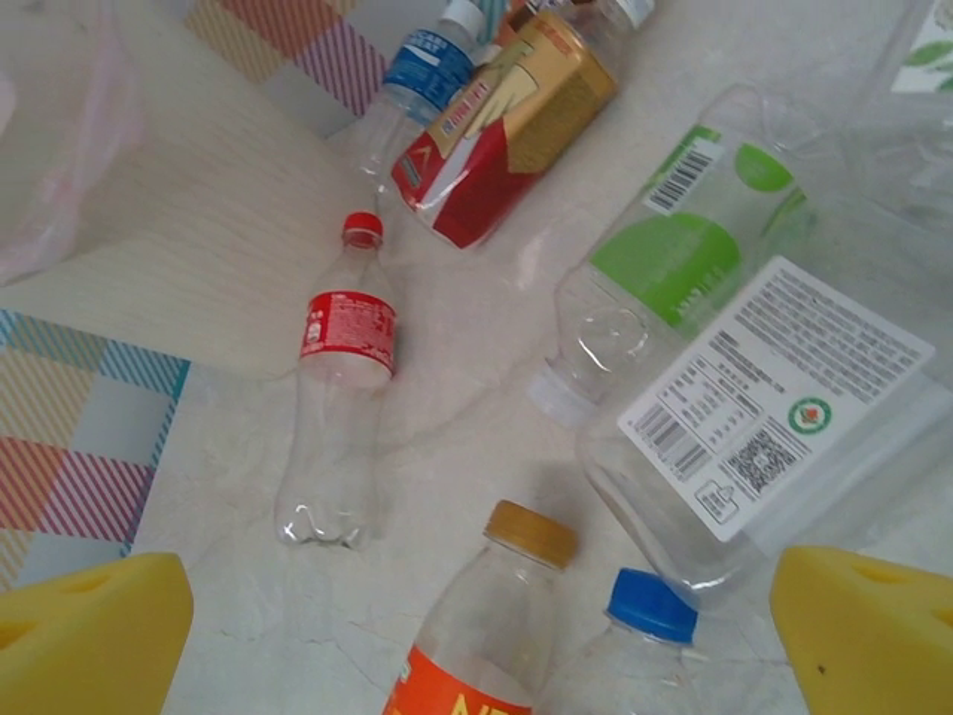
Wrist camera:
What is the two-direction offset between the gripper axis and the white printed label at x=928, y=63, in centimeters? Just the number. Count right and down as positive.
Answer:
14.7, -7.5
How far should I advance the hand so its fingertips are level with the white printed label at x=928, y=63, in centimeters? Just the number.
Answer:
14.5
